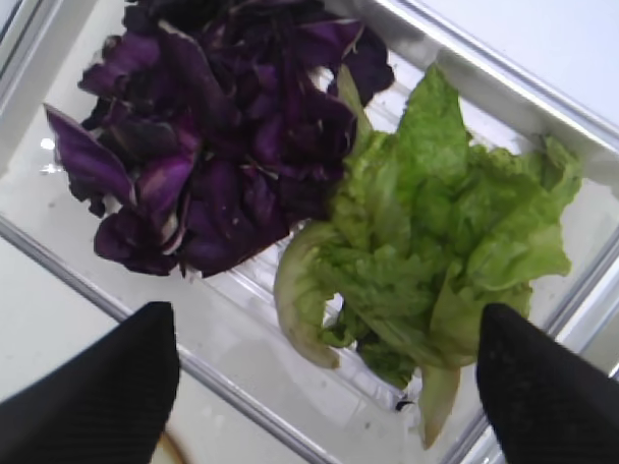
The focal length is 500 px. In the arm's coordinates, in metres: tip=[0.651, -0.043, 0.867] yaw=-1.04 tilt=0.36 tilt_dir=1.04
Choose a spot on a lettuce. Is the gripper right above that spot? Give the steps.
Lettuce: pixel (438, 240)
Where the gripper would land: (355, 289)
Offset right in the image ≈ 0.027 m
Offset up in the image ≈ 0.019 m
Image right, in the arm's axes = (cos(yaw), sin(yaw)) = (cos(-1.04), sin(-1.04)) = (0.506, -0.862)
Image up, in the arm's axes = (-sin(yaw), cos(yaw)) = (0.862, 0.506)
Move = offset right × image right + offset up × image up = 0.027 × (0.506, -0.862) + 0.019 × (0.862, 0.506) = (0.030, -0.014) m
Target = tip + move = (0.651, -0.043) + (0.030, -0.014) = (0.681, -0.057) m
Length of the move = √(0.030² + (-0.014)²) = 0.033 m
Lined up (within 0.02 m)? 0.033 ≥ 0.02, so no
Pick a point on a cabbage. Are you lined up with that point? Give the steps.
Cabbage: pixel (215, 149)
Where the gripper would land: (355, 289)
Offset right in the image ≈ -0.054 m
Offset up in the image ≈ 0.049 m
Image right, in the arm's axes = (cos(yaw), sin(yaw)) = (cos(-1.04), sin(-1.04)) = (0.506, -0.862)
Image up, in the arm's axes = (-sin(yaw), cos(yaw)) = (0.862, 0.506)
Move = offset right × image right + offset up × image up = -0.054 × (0.506, -0.862) + 0.049 × (0.862, 0.506) = (0.015, 0.071) m
Target = tip + move = (0.651, -0.043) + (0.015, 0.071) = (0.666, 0.028) m
Length of the move = √(0.015² + 0.071²) = 0.073 m
Lined up (within 0.02 m)? 0.073 ≥ 0.02, so no
